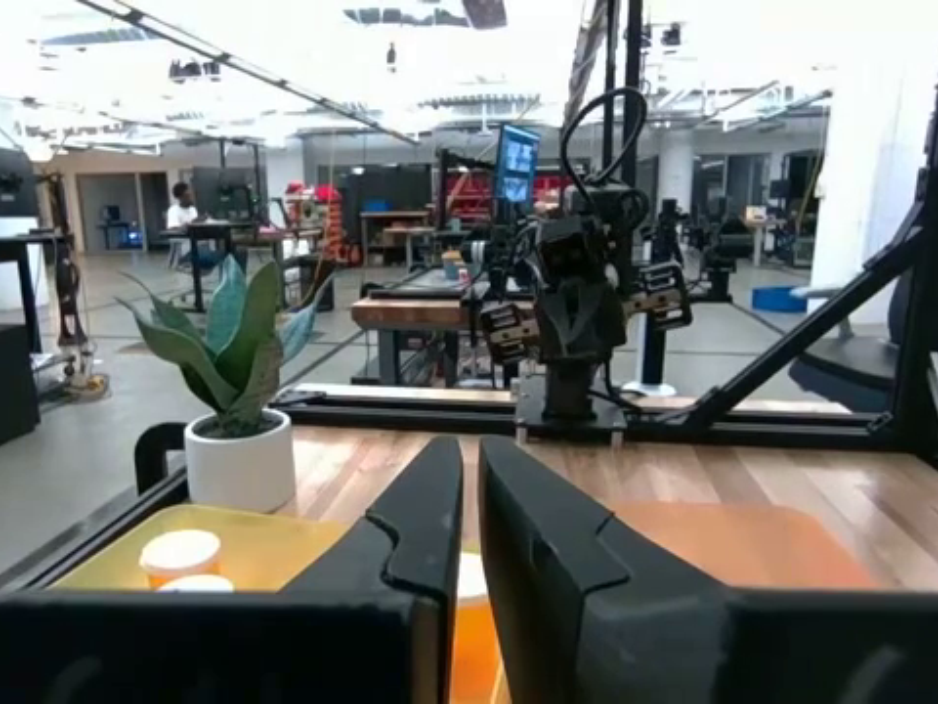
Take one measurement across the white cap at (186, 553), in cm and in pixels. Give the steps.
Real size ~ 4.6 cm
Edges: (143, 553), (217, 553)
Apparent size = 217 - 143 = 74 px
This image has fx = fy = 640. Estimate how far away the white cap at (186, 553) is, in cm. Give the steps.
Distance from the camera = focal length * real size / apparent size = 640 * 4.6 / 74 = 39.8 cm
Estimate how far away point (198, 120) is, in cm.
548.7
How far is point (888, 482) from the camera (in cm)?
61.9
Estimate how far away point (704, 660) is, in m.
0.038
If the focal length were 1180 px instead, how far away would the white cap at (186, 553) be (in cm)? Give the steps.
Distance from the camera = focal length * real size / apparent size = 1180 * 4.6 / 74 = 73.4 cm
